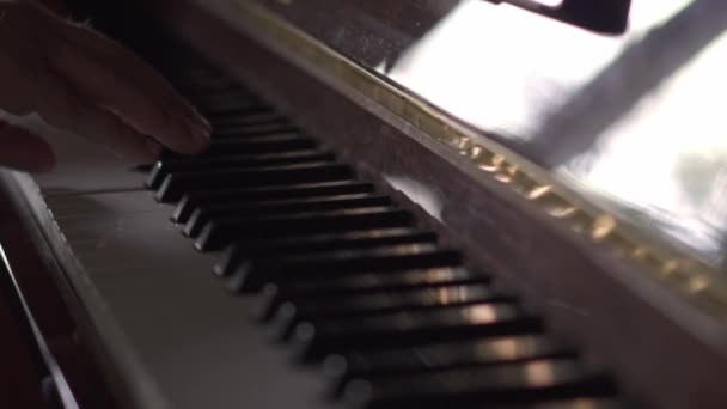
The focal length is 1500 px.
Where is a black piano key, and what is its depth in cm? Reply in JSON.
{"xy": [441, 356], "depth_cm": 51.0}
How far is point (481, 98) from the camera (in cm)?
60.0
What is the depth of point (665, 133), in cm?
51.1
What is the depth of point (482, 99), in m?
0.599
